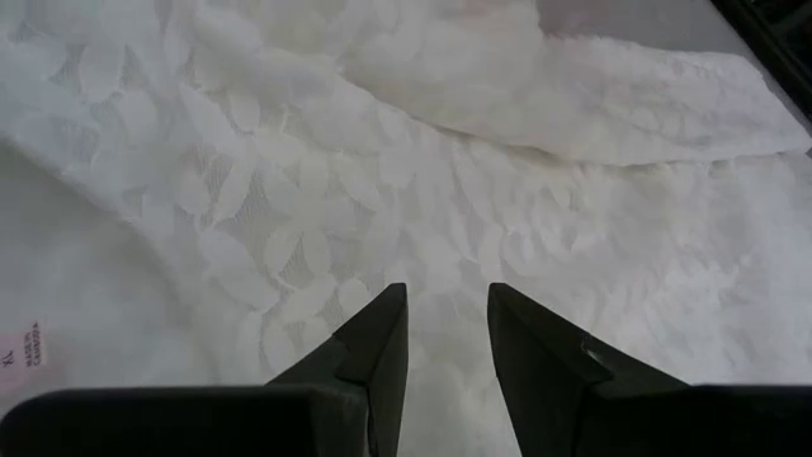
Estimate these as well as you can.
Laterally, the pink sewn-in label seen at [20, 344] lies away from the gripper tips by 0.11 meters left.
